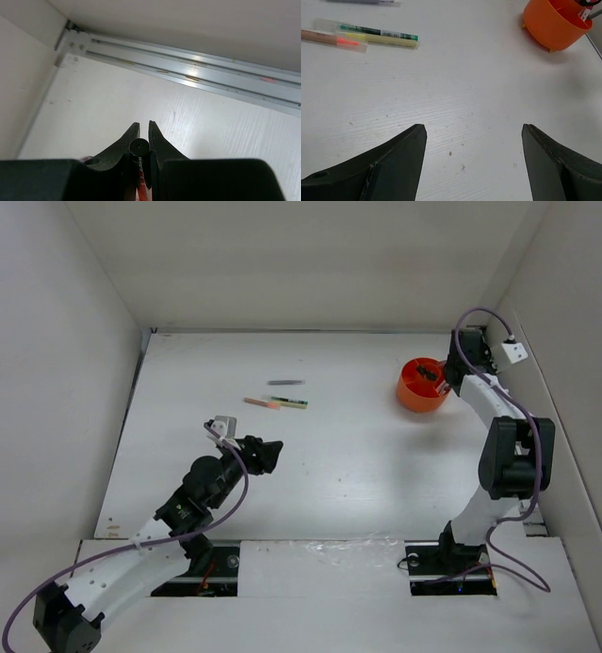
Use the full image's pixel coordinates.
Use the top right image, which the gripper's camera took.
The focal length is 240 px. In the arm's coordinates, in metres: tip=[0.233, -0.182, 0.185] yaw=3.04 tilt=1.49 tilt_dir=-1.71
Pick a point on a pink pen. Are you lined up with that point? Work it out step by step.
Pink pen: at (324, 37)
Going straight down, the gripper lands at: (406, 193)
Gap right in the picture ≈ -0.143 m
Gap up in the picture ≈ 0.178 m
Picture right, in the arm's axes = (cos(yaw), sin(yaw)) = (cos(3.04), sin(3.04)) = (-0.995, 0.101)
Picture up, in the arm's axes = (-sin(yaw), cos(yaw)) = (-0.101, -0.995)
Move = gap right × picture right + gap up × picture up = -0.143 × (-0.995, 0.101) + 0.178 × (-0.101, -0.995) = (0.124, -0.192) m
Target = tip + move = (0.233, -0.182) + (0.124, -0.192) = (0.357, -0.374) m
Distance to move = √(0.124² + (-0.192)²) = 0.229 m
Lined up (within 0.02 m)? 0.229 ≥ 0.02, so no
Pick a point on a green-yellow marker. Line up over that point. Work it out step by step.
Green-yellow marker: at (376, 32)
Going straight down, the gripper lands at: (406, 193)
Gap right in the picture ≈ -0.087 m
Gap up in the picture ≈ 0.219 m
Picture right, in the arm's axes = (cos(yaw), sin(yaw)) = (cos(3.04), sin(3.04)) = (-0.995, 0.101)
Picture up, in the arm's axes = (-sin(yaw), cos(yaw)) = (-0.101, -0.995)
Move = gap right × picture right + gap up × picture up = -0.087 × (-0.995, 0.101) + 0.219 × (-0.101, -0.995) = (0.064, -0.227) m
Target = tip + move = (0.233, -0.182) + (0.064, -0.227) = (0.297, -0.409) m
Distance to move = √(0.064² + (-0.227)²) = 0.236 m
Lined up before the move (within 0.02 m)? 0.236 ≥ 0.02, so no
